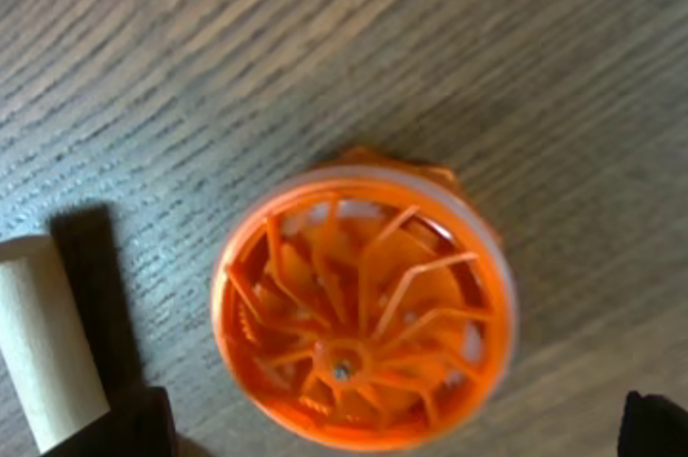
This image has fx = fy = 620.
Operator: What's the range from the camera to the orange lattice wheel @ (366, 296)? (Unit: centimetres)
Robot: 9.8
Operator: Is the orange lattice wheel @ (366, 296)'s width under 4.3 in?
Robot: Yes
